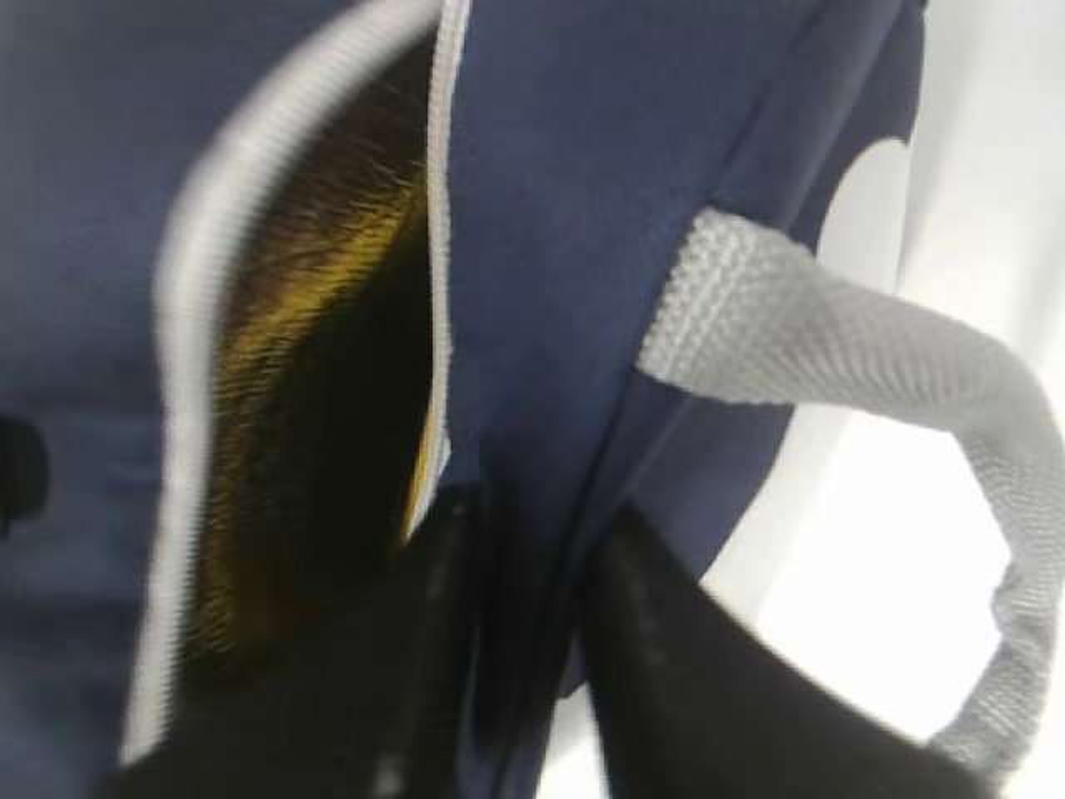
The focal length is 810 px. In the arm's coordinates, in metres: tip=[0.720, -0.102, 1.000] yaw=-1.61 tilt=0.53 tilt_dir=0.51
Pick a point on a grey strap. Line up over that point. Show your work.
Grey strap: at (756, 325)
Going straight down, the gripper lands at: (528, 540)
Offset right in the image ≈ 0.033 m
Offset up in the image ≈ 0.029 m
Image right, in the arm's axes = (cos(yaw), sin(yaw)) = (cos(-1.61), sin(-1.61)) = (-0.039, -0.999)
Image up, in the arm's axes = (-sin(yaw), cos(yaw)) = (0.999, -0.039)
Move = offset right × image right + offset up × image up = 0.033 × (-0.039, -0.999) + 0.029 × (0.999, -0.039) = (0.028, -0.034) m
Target = tip + move = (0.720, -0.102) + (0.028, -0.034) = (0.748, -0.136) m
Length of the move = √(0.028² + (-0.034)²) = 0.044 m
Lined up before moving (within 0.02 m)? 0.044 ≥ 0.02, so no
